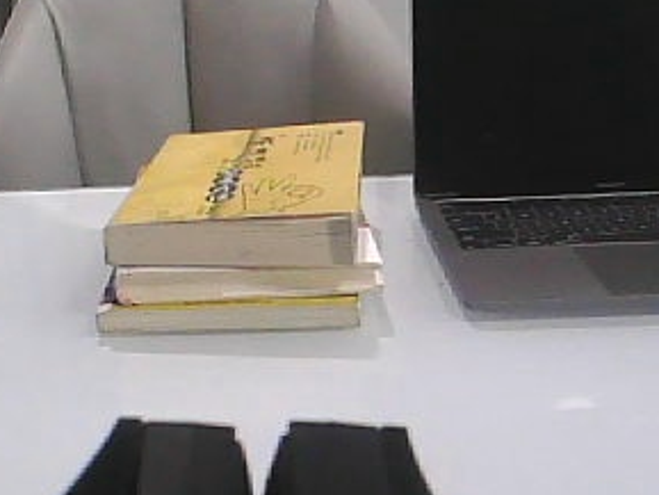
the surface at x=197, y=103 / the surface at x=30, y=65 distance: 18.9 cm
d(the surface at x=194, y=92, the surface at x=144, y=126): 7.0 cm
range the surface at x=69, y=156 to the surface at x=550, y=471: 75.5 cm
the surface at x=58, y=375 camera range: 59.7 cm
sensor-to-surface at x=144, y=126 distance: 118.1 cm
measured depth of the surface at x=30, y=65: 110.7 cm
